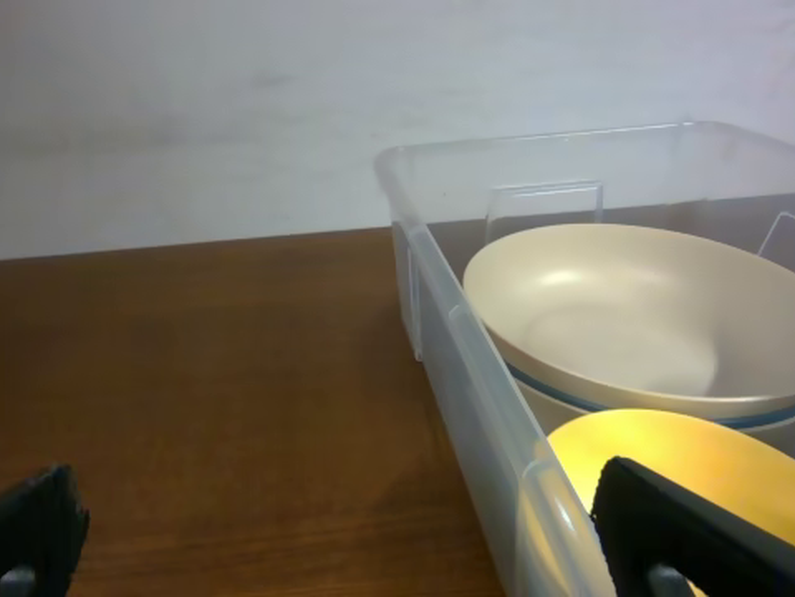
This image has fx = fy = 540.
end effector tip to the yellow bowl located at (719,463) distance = 8.6 in
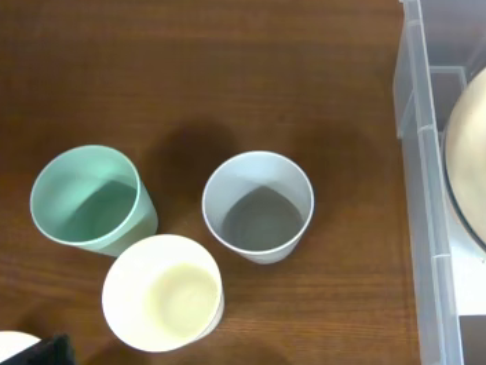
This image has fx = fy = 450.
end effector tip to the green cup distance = 13.2 in
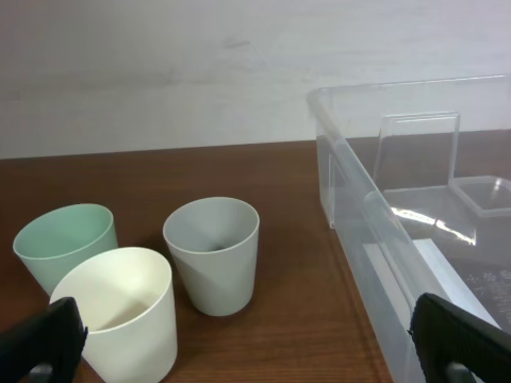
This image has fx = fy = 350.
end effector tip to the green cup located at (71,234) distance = 11.2 in
